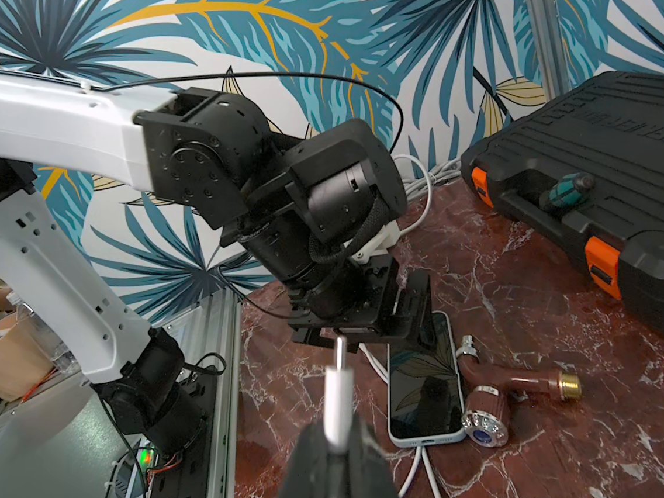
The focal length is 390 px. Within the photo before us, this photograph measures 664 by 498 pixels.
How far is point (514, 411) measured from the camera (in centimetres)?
36.9

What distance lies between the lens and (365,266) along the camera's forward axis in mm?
356

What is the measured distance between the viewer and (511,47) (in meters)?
0.698

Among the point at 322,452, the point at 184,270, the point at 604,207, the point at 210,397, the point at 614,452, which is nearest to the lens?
the point at 322,452

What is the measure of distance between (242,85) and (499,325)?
20.18 inches

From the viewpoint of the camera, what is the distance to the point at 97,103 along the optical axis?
0.853ft

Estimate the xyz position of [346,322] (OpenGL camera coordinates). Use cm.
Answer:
(1.2, -5.5, -32.9)

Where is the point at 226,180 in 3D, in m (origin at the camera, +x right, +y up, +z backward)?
(-0.068, 0.042, -0.251)

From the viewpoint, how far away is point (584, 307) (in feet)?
1.358

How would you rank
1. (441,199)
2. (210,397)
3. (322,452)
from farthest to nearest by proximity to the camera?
(441,199) → (210,397) → (322,452)

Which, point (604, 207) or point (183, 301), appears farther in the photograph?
point (183, 301)

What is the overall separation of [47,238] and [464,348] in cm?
42.4

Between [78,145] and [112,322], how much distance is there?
0.210 meters

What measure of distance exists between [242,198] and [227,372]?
0.408 metres

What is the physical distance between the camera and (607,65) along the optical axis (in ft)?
2.021

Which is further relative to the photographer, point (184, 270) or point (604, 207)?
point (184, 270)

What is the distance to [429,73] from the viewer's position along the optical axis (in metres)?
0.691

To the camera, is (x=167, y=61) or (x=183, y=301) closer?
(x=167, y=61)

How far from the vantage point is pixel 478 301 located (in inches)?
19.08

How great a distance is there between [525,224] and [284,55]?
0.447 metres

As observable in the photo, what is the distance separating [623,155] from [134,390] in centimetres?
59.1

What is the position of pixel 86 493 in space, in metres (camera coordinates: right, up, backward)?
(-0.320, -0.296, -0.539)

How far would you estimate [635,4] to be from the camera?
1.710 feet
